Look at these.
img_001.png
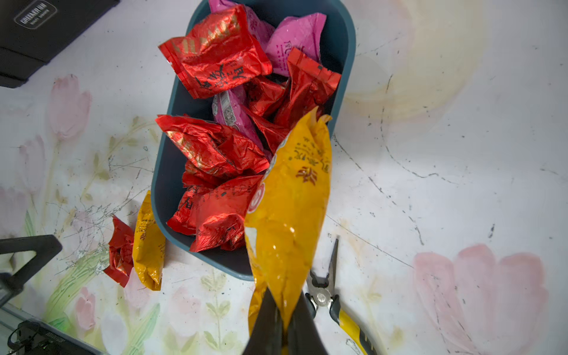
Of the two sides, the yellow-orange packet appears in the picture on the left.
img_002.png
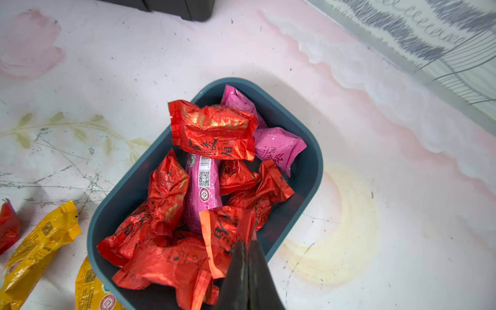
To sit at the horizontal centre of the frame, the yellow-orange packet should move right.
